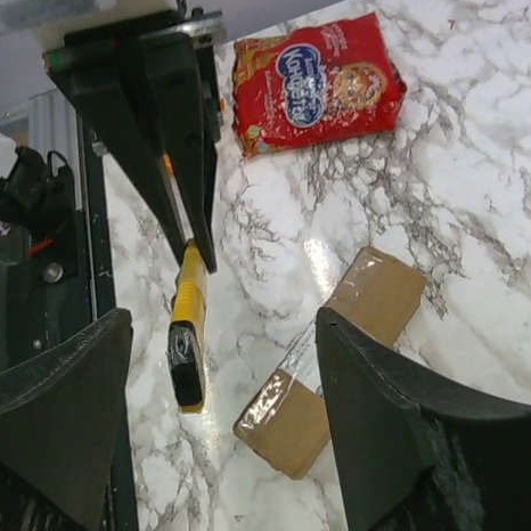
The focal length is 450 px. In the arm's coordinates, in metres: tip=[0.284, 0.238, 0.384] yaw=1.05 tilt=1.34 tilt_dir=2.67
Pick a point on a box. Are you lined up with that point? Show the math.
Box: pixel (282, 423)
Going straight down, the gripper lands at: (298, 422)
Offset right in the picture ≈ -0.015 m
Offset up in the picture ≈ 0.000 m
Picture right, in the arm's axes = (cos(yaw), sin(yaw)) = (cos(1.05), sin(1.05)) = (0.498, 0.867)
Picture up, in the arm's axes = (-sin(yaw), cos(yaw)) = (-0.867, 0.498)
Move = offset right * picture right + offset up * picture up = -0.015 * (0.498, 0.867) + 0.000 * (-0.867, 0.498) = (-0.007, -0.013) m
Goal = tip + move = (0.284, 0.238) + (-0.007, -0.013) = (0.277, 0.225) m
Distance to move = sqrt((-0.007)^2 + (-0.013)^2) = 0.015 m
Lined up (within 0.02 m)? 0.015 < 0.02, so yes
